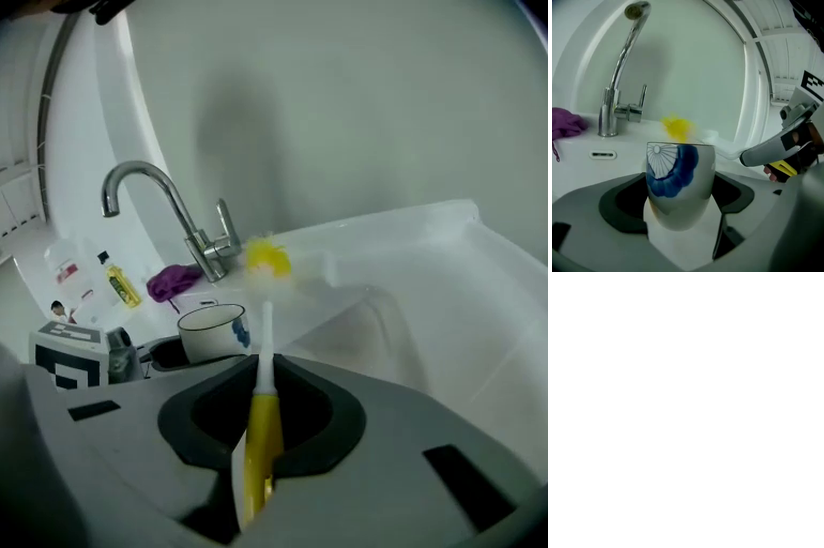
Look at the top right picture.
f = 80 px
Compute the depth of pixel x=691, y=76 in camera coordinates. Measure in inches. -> 17.7 inches
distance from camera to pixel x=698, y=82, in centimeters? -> 49.3 centimeters
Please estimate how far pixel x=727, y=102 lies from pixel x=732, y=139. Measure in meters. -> 0.568 meters
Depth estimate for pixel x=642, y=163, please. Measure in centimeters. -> 15.7 centimeters
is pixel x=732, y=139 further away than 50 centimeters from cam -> yes
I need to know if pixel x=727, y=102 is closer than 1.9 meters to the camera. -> yes
